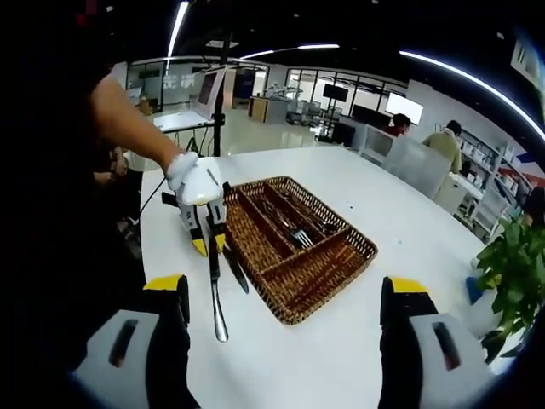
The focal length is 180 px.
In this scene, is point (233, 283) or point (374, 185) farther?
point (374, 185)

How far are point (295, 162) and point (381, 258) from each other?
55.3cm

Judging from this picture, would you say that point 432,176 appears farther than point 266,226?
Yes

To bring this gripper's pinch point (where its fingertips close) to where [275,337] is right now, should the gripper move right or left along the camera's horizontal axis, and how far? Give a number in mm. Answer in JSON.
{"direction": "left", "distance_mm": 23}

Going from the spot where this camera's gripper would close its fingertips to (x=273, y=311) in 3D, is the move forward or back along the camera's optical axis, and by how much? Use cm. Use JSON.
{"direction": "forward", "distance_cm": 12.3}

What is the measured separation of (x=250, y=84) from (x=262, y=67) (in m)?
0.95

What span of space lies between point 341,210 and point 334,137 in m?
4.53

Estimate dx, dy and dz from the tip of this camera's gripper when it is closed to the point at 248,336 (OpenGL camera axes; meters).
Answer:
(-0.065, -0.160, -0.085)

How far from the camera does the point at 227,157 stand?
2.418 ft

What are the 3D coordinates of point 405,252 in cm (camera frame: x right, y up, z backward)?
(35.1, -15.7, -41.1)

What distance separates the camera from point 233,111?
244.71 inches

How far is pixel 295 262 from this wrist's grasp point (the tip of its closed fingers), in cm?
20.3

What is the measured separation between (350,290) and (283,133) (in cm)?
451.2

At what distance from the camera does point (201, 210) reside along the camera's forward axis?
0.44m

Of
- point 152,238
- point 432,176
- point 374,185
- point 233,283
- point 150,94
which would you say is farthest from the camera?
point 150,94

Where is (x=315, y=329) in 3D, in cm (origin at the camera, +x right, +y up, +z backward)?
(5.4, -21.8, -23.7)

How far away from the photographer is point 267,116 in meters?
4.85

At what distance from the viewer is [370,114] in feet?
14.15

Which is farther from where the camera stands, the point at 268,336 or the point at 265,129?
the point at 265,129

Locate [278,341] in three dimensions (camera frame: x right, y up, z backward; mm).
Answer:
(-7, -223, -214)

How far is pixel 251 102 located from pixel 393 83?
184.50 inches

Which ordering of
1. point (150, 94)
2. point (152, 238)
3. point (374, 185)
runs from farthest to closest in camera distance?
point (150, 94)
point (374, 185)
point (152, 238)

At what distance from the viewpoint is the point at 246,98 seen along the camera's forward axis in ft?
18.94

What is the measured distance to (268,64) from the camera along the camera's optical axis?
555.6cm

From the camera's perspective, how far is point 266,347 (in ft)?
0.66

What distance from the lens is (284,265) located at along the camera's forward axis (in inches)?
11.87

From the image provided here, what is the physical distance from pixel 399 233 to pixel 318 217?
0.925 feet
